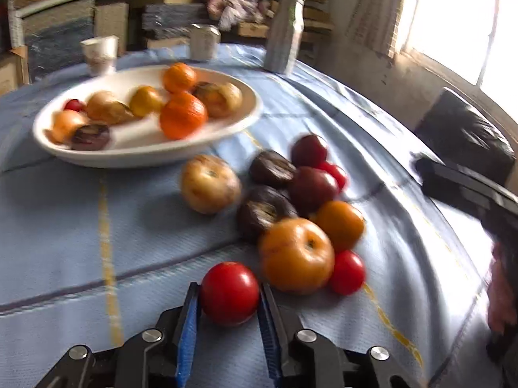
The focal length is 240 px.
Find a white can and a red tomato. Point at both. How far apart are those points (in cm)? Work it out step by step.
White can: pixel (204, 36), depth ≈ 39.7 cm
Red tomato: pixel (230, 295), depth ≈ 10.4 cm
Offset across the image ≈ 44.5 cm
Depth offset = 39.7 - 10.4 = 29.3 cm
Straight-line distance = √(offset across the image² + depth offset²) = √(44.5² + 29.3²) = 53.3 cm
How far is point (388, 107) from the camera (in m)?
1.12
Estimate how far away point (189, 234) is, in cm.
16.4
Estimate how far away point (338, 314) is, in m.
0.13
